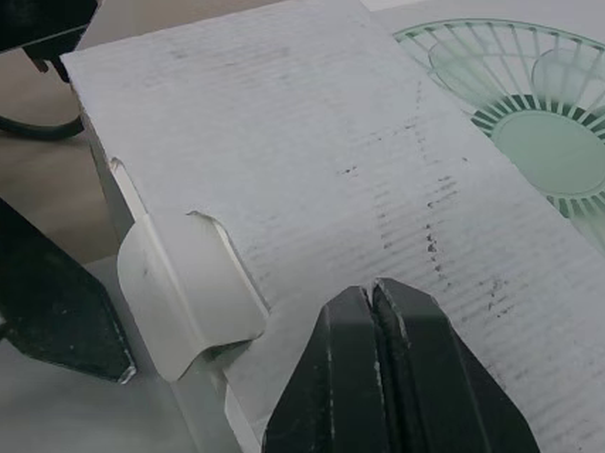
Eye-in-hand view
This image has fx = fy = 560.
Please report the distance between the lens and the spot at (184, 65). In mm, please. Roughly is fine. 143
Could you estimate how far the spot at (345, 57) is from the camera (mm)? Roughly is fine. 151
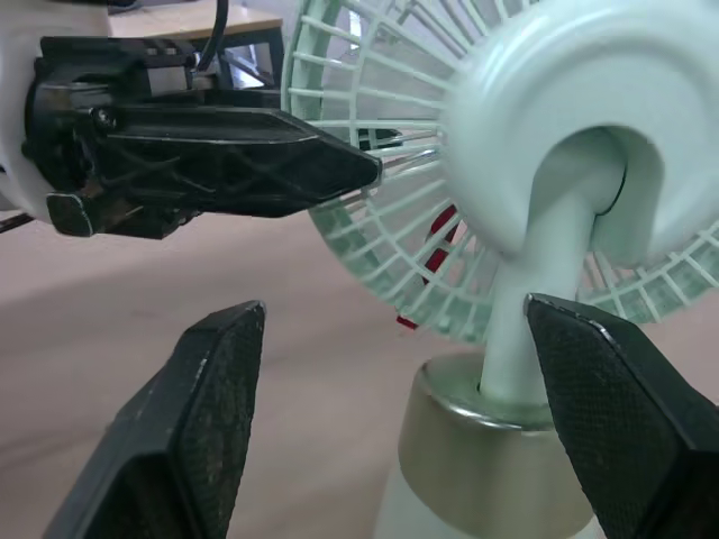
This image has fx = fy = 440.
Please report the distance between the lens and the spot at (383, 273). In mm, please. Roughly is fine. 126
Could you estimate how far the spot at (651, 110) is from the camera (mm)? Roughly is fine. 76
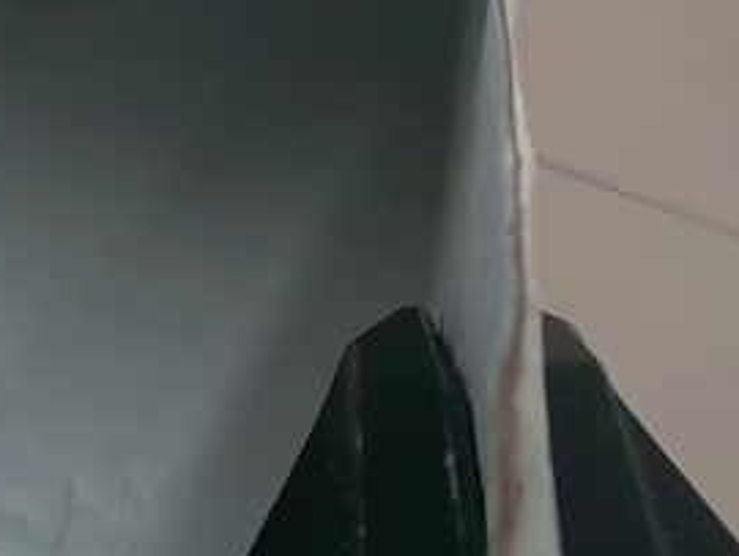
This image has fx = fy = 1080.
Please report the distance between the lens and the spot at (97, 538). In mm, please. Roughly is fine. 129
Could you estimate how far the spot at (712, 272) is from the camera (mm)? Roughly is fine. 190
